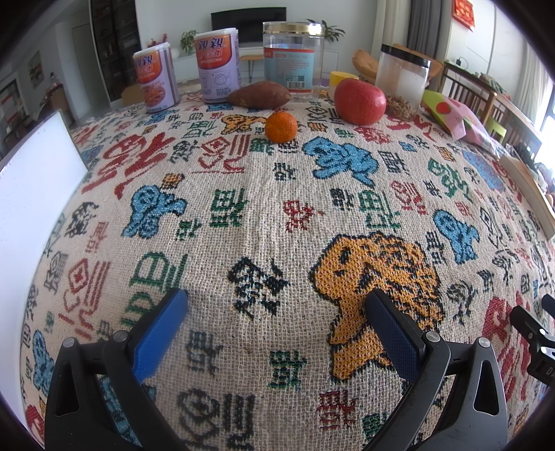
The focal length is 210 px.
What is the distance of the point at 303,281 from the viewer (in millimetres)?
117

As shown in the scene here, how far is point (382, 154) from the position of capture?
0.636 ft

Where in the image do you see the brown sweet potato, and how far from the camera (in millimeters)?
(259, 94), 233 millimeters

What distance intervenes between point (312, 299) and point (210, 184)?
0.12 metres

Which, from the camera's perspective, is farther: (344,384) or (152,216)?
(152,216)

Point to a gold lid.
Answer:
[292, 27]

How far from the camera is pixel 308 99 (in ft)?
0.89

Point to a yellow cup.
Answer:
[339, 77]

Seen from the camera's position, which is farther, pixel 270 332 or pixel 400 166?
pixel 400 166

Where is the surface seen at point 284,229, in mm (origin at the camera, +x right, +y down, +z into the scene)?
(7, 0, 138)

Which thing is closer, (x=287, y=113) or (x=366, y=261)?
(x=366, y=261)

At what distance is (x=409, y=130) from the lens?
23.9cm

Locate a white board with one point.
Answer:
(31,173)

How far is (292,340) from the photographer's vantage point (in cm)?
9.7

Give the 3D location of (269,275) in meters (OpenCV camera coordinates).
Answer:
(-0.003, 0.026, 0.119)

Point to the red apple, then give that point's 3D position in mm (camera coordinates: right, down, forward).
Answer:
[360,101], at (100, -149, 203)

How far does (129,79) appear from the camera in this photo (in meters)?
1.85

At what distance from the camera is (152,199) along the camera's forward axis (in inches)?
6.19

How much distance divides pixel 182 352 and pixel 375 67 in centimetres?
208.6

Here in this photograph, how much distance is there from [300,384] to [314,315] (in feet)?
0.12

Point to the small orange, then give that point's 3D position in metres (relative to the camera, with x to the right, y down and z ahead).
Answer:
(281, 127), at (0.006, -0.095, 0.182)

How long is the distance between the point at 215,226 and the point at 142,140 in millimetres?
193

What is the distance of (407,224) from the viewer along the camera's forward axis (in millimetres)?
139
